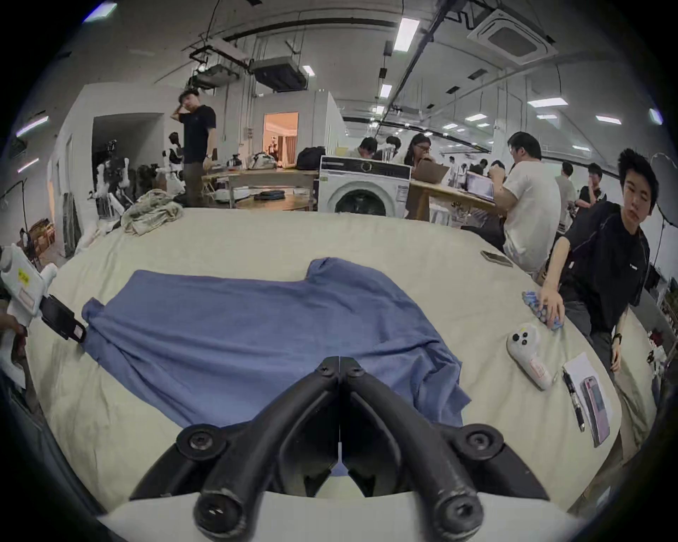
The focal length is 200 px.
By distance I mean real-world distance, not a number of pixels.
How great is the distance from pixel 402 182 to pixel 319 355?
3.988 feet

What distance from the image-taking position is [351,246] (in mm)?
577

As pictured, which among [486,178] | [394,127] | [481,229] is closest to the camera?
[481,229]

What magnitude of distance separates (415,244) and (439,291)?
27.6cm

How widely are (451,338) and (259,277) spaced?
382 millimetres

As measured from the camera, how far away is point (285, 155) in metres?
5.488

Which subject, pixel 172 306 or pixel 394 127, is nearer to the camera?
pixel 172 306

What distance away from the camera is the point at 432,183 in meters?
1.527

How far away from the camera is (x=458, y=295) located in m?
0.398

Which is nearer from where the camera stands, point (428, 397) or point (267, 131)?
point (428, 397)

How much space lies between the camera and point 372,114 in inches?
241.17

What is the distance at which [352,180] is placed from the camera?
3.893 feet

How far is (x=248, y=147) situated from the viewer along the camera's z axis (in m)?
5.001

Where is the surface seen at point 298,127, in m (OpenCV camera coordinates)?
(-1.195, -4.294, 4.931)

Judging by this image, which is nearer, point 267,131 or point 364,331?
point 364,331

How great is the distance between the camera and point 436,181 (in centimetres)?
152.1

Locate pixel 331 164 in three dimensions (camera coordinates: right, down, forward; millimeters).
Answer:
(-48, -671, 1154)

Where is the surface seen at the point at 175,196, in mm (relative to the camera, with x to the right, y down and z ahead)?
(-2895, -1321, 2618)

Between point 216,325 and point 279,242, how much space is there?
33.6 cm

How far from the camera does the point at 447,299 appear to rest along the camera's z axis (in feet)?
1.261

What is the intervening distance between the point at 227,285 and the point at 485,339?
49.5 cm

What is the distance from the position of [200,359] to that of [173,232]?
0.652 m

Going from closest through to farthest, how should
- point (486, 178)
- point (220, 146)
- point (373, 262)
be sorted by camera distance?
point (373, 262) → point (486, 178) → point (220, 146)
